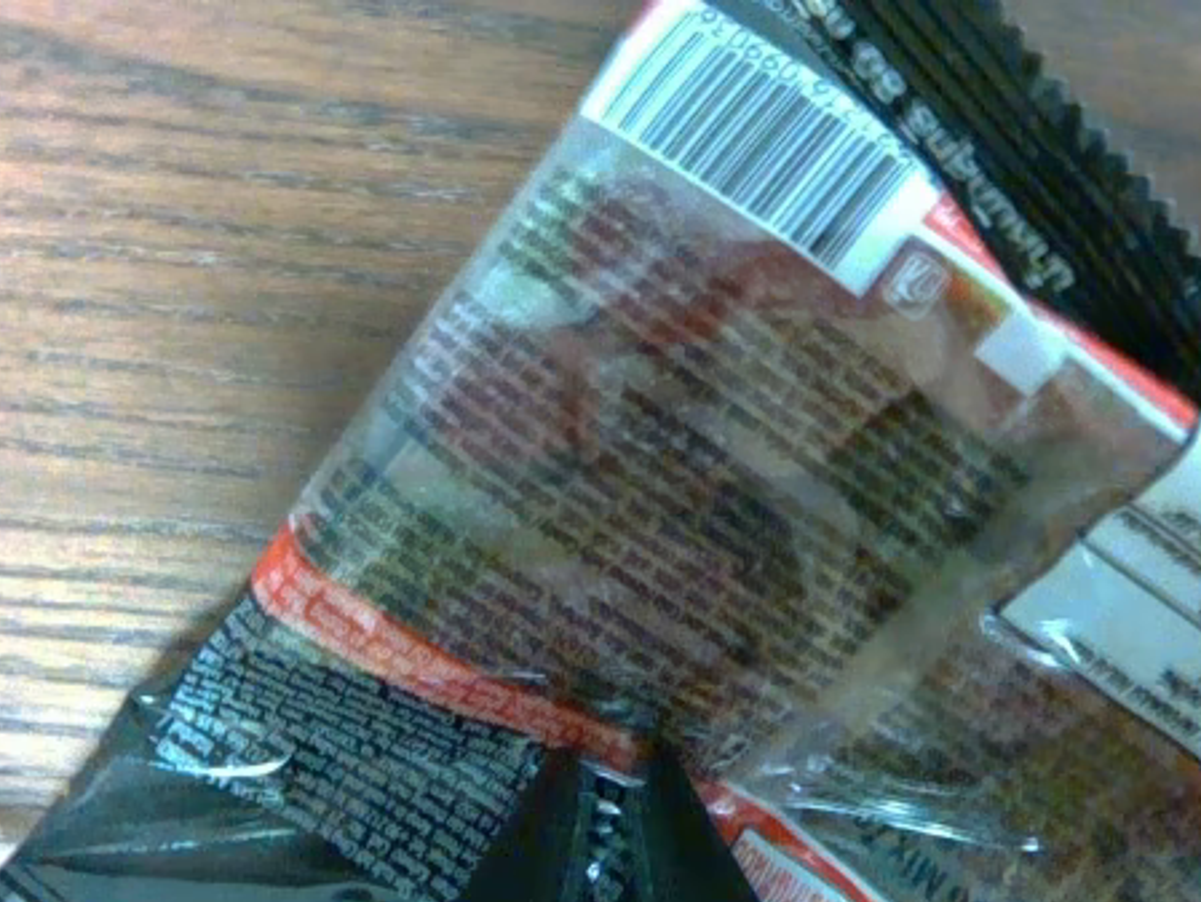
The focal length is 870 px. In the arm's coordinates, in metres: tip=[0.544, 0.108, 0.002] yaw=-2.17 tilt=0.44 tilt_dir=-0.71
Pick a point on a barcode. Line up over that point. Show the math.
Barcode: at (710, 103)
Going straight down, the gripper lands at: (593, 759)
Gap right in the image ~ 0.008 m
Gap up in the image ~ 0.067 m
Image right, in the arm's axes = (cos(yaw), sin(yaw)) = (cos(-2.17), sin(-2.17)) = (-0.564, -0.826)
Image up, in the arm's axes = (-sin(yaw), cos(yaw)) = (0.826, -0.564)
Move = gap right * image right + gap up * image up = 0.008 * (-0.564, -0.826) + 0.067 * (0.826, -0.564) = (0.051, -0.044) m
New position = tip + move = (0.544, 0.108) + (0.051, -0.044) = (0.595, 0.064) m
Length of the move = sqrt(0.051**2 + (-0.044)**2) = 0.067 m
Lined up to begin with (within 0.02 m)? 0.067 >= 0.02, so no
